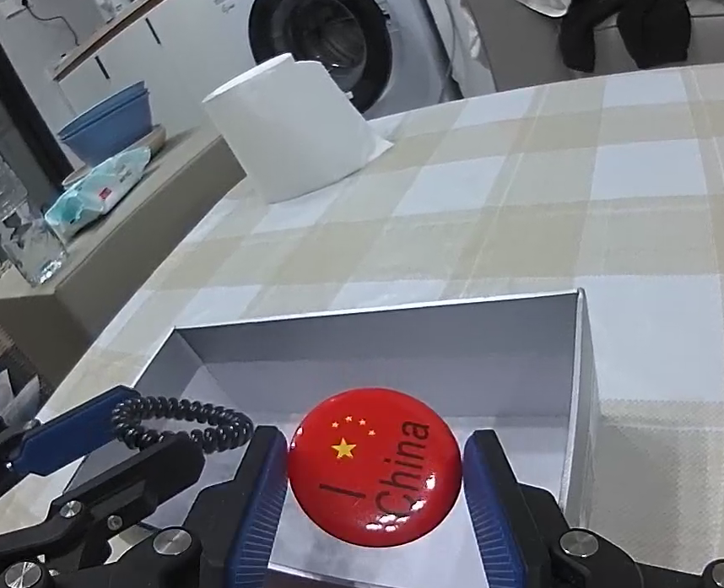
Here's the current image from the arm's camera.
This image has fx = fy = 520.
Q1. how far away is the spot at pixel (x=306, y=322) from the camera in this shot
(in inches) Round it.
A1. Around 8 in.

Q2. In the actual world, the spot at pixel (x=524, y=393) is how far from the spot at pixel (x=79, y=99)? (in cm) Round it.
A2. Around 244 cm.

